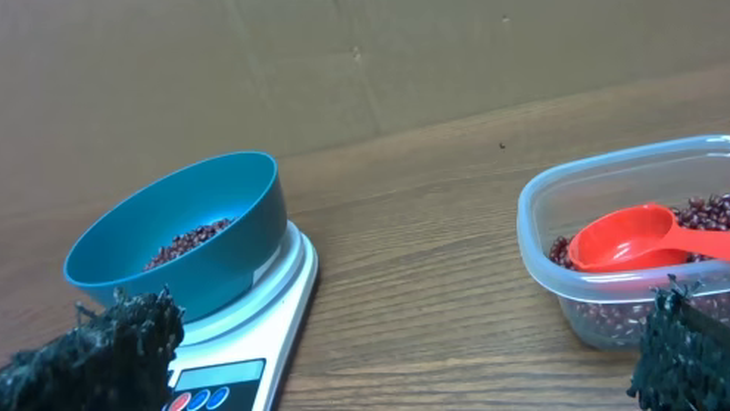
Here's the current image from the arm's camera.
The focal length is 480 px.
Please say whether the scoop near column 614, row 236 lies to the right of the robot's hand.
Yes
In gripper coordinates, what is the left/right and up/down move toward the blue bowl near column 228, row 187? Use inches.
Left by 7.1 inches, down by 6.1 inches
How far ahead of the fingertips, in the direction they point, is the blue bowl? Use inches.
About 12.6 inches
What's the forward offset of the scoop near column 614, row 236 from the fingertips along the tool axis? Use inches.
About 7.2 inches
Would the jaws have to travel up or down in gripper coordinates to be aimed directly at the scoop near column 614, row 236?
Down
